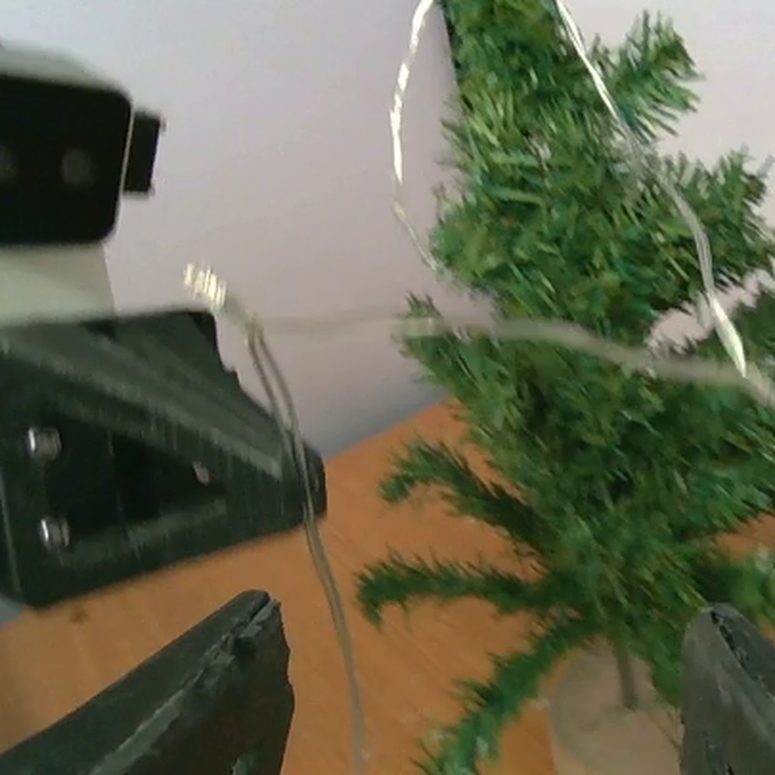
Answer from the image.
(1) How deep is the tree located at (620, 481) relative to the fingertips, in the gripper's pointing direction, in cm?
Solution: Still 20.2 cm.
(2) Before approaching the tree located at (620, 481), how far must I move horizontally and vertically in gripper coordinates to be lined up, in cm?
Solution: Go 5.7 cm to the right and 12.2 cm down.
